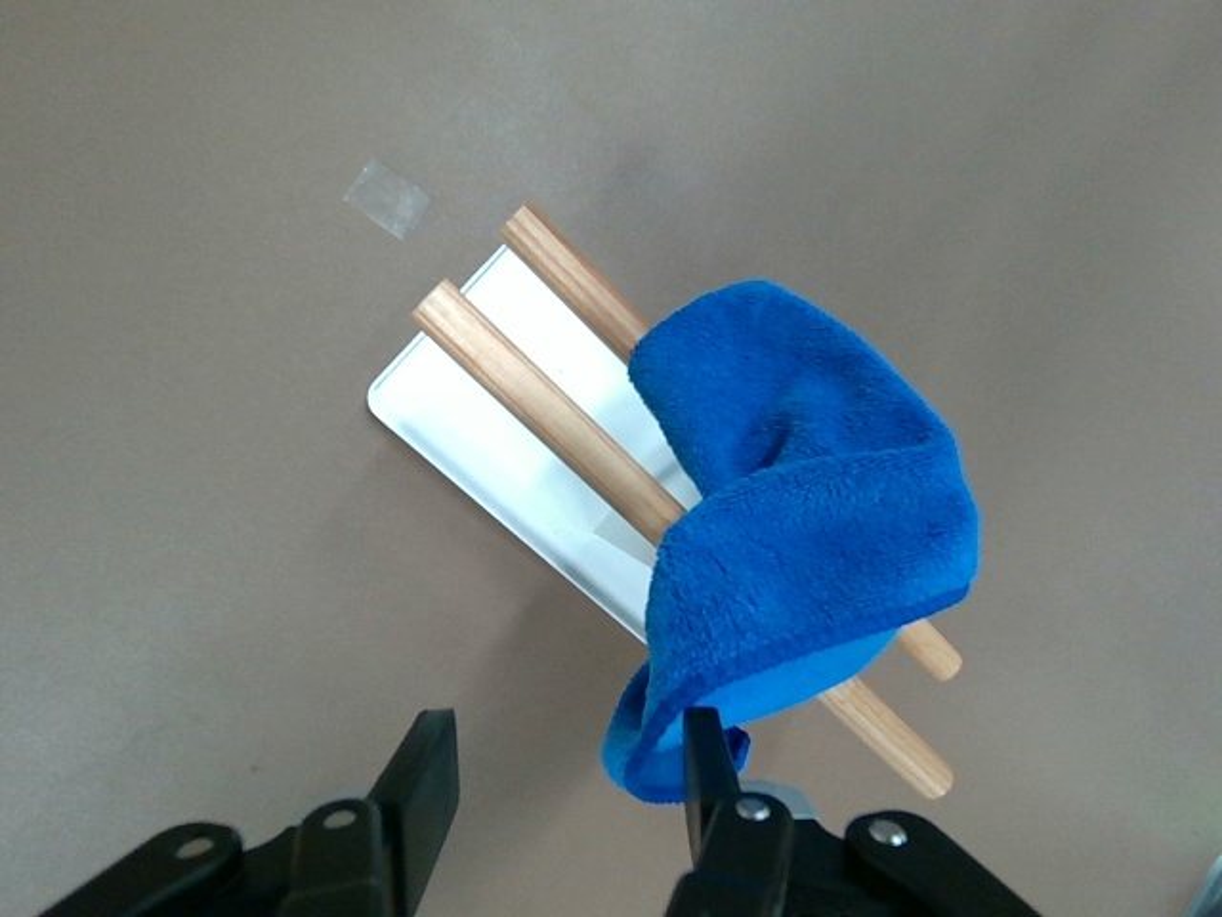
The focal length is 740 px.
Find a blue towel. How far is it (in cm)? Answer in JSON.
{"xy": [829, 535], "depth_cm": 18.1}
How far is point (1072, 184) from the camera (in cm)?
42.1
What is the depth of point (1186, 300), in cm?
45.0
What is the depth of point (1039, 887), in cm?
44.0
